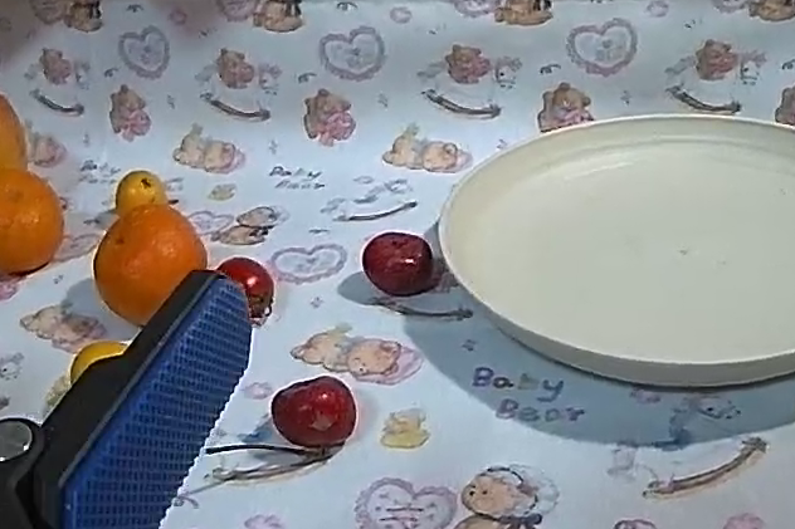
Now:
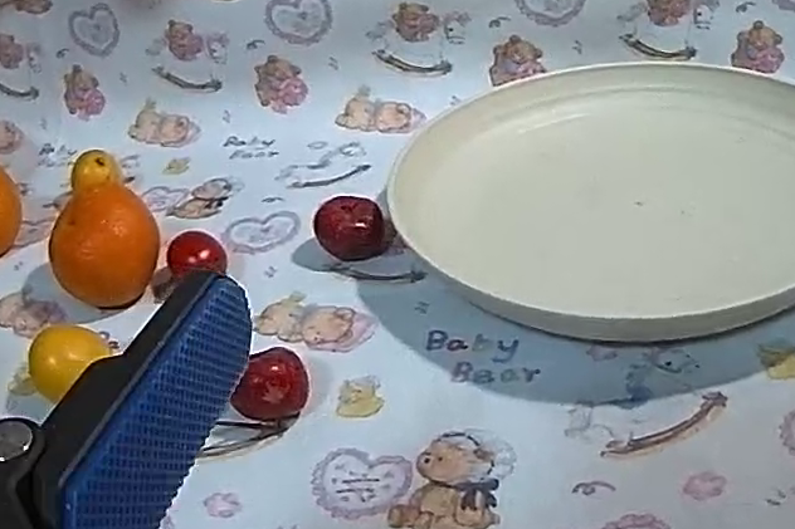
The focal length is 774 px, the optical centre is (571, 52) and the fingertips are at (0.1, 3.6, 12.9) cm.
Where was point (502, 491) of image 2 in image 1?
[545, 526]
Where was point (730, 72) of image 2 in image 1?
[773, 127]
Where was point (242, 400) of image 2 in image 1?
[288, 425]
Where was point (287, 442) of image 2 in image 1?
[332, 469]
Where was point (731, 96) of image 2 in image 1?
[774, 150]
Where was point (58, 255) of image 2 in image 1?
[103, 272]
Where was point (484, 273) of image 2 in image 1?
[532, 313]
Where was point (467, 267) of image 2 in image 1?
[514, 306]
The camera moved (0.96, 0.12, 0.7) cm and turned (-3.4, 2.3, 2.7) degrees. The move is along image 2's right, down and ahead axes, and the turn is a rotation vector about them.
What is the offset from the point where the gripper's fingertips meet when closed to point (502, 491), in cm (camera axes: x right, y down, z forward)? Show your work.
Same point in image 1: (545, 526)
Lens distortion: too large to triangulate
Estimated depth ≈ 18.2 cm
Right of the camera ≈ -1.8 cm
Down from the camera ≈ 11.7 cm
Offset = (right, down, depth) - fingertips = (-1.8, 11.7, 18.2) - (0.1, 3.6, 12.9) = (-1.9, 8.1, 5.3) cm
Between the fingers? no
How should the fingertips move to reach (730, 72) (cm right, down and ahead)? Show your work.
Same point in image 1: (773, 127)
Lens distortion: too large to triangulate
Estimated depth ≈ 37.1 cm
Right of the camera = (x - centre x) × depth / focal length = (730 - 571) × 37.1 / 774 = 7.6 cm
Down from the camera = (y - centre y) × depth / focal length = (72 - 52) × 37.1 / 774 = 1.0 cm
Offset = (right, down, depth) - fingertips = (7.6, 1.0, 37.1) - (0.1, 3.6, 12.9) = (7.5, -2.6, 24.2) cm
Between the fingers? no
